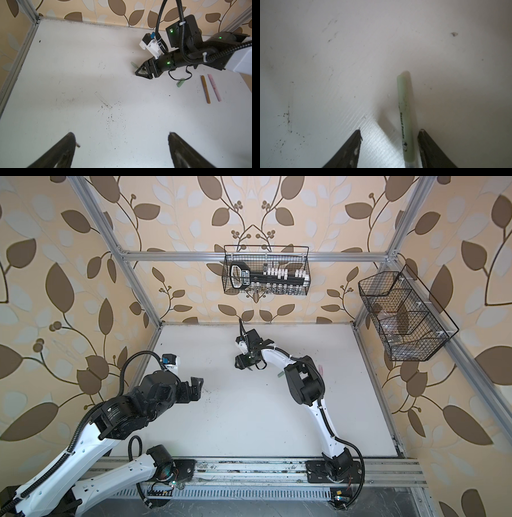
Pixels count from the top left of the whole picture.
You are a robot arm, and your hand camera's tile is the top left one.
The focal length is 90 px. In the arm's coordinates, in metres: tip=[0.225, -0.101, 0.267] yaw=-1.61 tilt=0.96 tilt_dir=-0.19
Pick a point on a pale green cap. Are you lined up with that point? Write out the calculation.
Pale green cap: at (180, 82)
Where the gripper would land if lowered straight down: (107, 136)
Gap right in the image ≈ 0.327 m
Gap up in the image ≈ 0.210 m
Image right, in the arm's axes = (cos(yaw), sin(yaw)) = (cos(-1.61), sin(-1.61)) = (-0.039, -0.999)
Image up, in the arm's axes = (-sin(yaw), cos(yaw)) = (0.999, -0.039)
Move = gap right * image right + gap up * image up = 0.327 * (-0.039, -0.999) + 0.210 * (0.999, -0.039) = (0.197, -0.335) m
New position = tip + move = (0.225, -0.101) + (0.197, -0.335) = (0.422, -0.436) m
Length of the move = sqrt(0.197^2 + (-0.335)^2) = 0.389 m
Lined up (within 0.02 m)? 0.389 >= 0.02, so no
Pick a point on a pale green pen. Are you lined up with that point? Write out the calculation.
Pale green pen: at (133, 64)
Where the gripper would land if lowered straight down: (107, 136)
Gap right in the image ≈ 0.104 m
Gap up in the image ≈ 0.286 m
Image right, in the arm's axes = (cos(yaw), sin(yaw)) = (cos(-1.61), sin(-1.61)) = (-0.039, -0.999)
Image up, in the arm's axes = (-sin(yaw), cos(yaw)) = (0.999, -0.039)
Move = gap right * image right + gap up * image up = 0.104 * (-0.039, -0.999) + 0.286 * (0.999, -0.039) = (0.282, -0.115) m
New position = tip + move = (0.225, -0.101) + (0.282, -0.115) = (0.507, -0.216) m
Length of the move = sqrt(0.282^2 + (-0.115)^2) = 0.305 m
Lined up (within 0.02 m)? 0.305 >= 0.02, so no
